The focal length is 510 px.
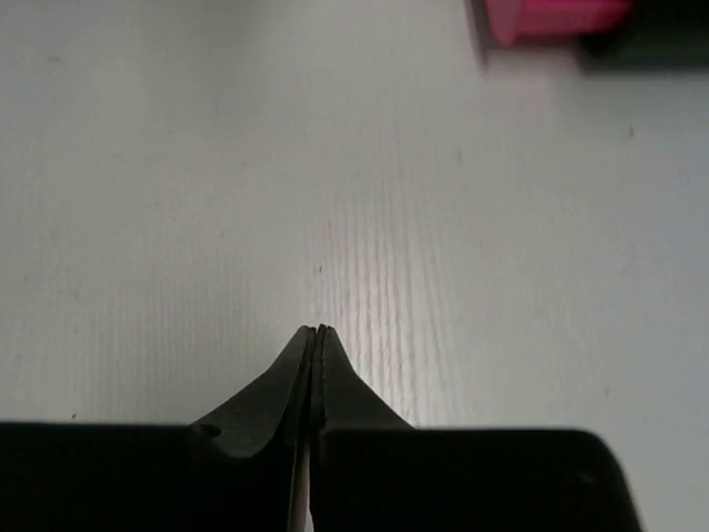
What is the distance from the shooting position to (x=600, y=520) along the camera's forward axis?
3.0cm

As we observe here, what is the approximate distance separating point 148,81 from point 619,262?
0.909 feet

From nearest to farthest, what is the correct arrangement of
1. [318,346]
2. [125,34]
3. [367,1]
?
[318,346], [125,34], [367,1]

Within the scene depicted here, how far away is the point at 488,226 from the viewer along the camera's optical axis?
278mm

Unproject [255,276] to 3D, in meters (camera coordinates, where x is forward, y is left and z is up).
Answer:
(0.256, 0.050, -0.005)

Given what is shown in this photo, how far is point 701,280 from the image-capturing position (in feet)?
0.928

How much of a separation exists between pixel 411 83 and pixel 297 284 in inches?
5.36

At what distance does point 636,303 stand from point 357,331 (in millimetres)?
152

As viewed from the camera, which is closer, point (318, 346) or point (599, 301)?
point (318, 346)

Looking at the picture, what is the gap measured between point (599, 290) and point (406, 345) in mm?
110

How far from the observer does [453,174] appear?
0.934 ft

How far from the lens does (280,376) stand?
10.4 centimetres

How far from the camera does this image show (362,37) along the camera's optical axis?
0.303 m

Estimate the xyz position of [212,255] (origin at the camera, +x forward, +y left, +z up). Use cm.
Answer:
(25.7, 7.2, 0.5)

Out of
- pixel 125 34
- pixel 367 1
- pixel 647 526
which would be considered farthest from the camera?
pixel 367 1

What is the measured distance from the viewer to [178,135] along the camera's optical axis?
27.3cm

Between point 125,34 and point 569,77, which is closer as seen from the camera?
point 125,34

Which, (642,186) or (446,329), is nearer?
(446,329)

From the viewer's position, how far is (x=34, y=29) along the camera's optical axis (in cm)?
28.2

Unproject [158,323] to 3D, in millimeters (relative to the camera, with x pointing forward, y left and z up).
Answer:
(244, 96, -28)

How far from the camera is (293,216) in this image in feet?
0.877

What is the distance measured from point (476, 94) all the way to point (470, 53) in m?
0.028

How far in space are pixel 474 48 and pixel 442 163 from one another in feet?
0.263
